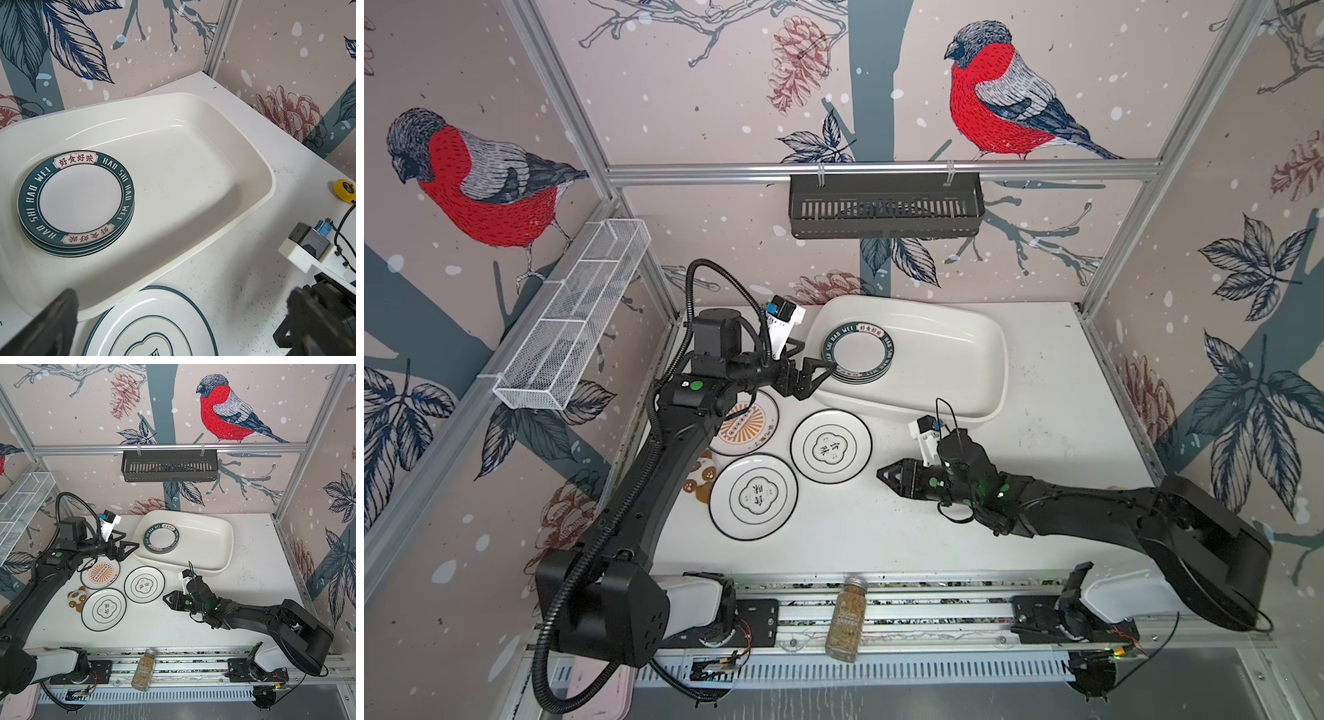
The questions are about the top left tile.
fingertip-to-plastic bin at (192, 168) lateral offset: 0.031 metres right
fingers to the plastic bin at (192, 168) forward along the approach axis: 0.411 metres
